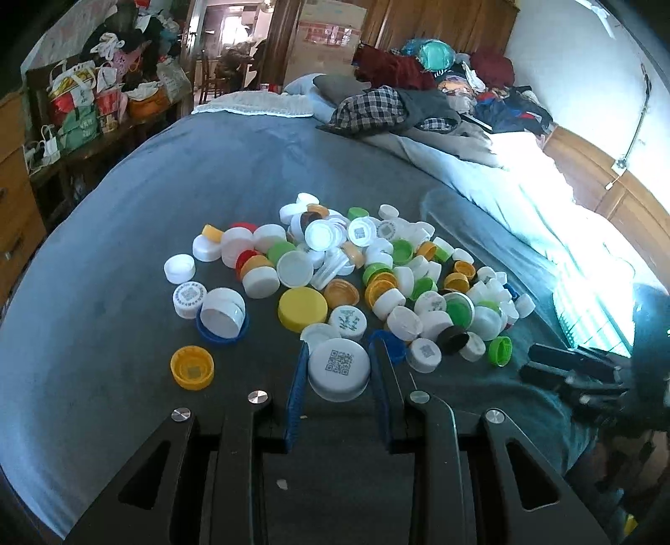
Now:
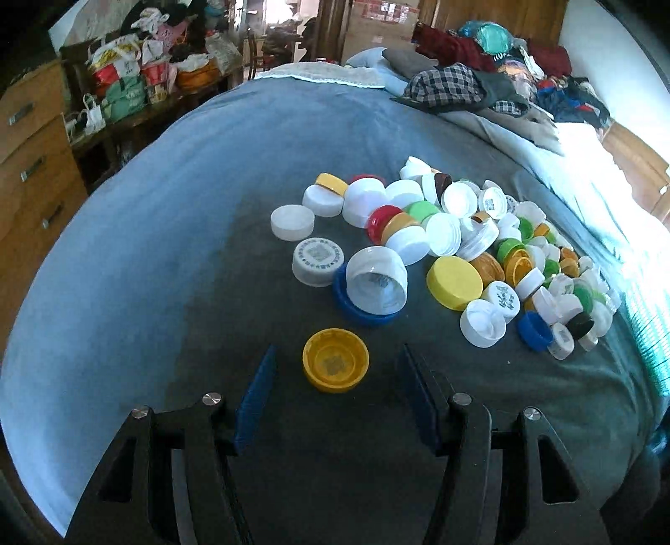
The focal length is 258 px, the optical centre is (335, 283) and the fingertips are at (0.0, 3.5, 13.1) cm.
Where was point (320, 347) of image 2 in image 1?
[185, 359]
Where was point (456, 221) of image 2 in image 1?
[313, 255]
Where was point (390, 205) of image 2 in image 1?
[250, 249]
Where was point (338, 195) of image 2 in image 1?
[216, 243]
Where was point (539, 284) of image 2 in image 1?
[394, 305]
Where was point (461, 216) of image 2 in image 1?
[326, 248]
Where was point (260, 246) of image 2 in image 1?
[158, 288]
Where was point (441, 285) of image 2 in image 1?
[282, 313]
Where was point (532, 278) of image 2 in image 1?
[386, 299]
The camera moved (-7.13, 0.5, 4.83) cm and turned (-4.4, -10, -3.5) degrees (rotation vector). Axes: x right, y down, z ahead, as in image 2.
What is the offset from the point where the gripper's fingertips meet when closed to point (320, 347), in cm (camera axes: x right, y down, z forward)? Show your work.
Match in image 1: (185, 359)
Lens distortion: too large to triangulate
Depth: about 11.6 cm
Right of the camera = (x - centre x) * depth / focal length = (320 - 335) * 11.6 / 258 = -0.7 cm
Down from the camera = (y - centre y) * depth / focal length = (347 - 283) * 11.6 / 258 = 2.9 cm
Offset = (right, down, depth) - fingertips = (-0.7, 2.9, 11.6) - (0.0, 3.5, 13.1) = (-0.7, -0.6, -1.5) cm
Is that point where the fingertips would close? yes
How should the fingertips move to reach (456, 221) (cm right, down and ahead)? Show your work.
Match in image 1: (313, 255)
Lens distortion: too large to triangulate
Depth: about 16.7 cm
Right of the camera: about 8.7 cm
Down from the camera: about -4.5 cm
Offset = (right, down, depth) - fingertips = (8.7, -4.5, 16.7) - (0.0, 3.5, 13.1) = (8.7, -8.0, 3.6) cm
Is that point where the fingertips would close? no
